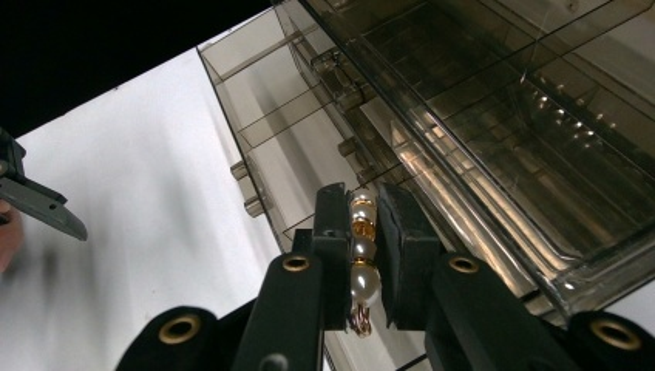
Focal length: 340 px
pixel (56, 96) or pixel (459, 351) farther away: pixel (56, 96)
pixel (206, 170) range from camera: 25.7 cm
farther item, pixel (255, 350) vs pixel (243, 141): pixel (243, 141)
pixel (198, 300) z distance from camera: 20.9 cm
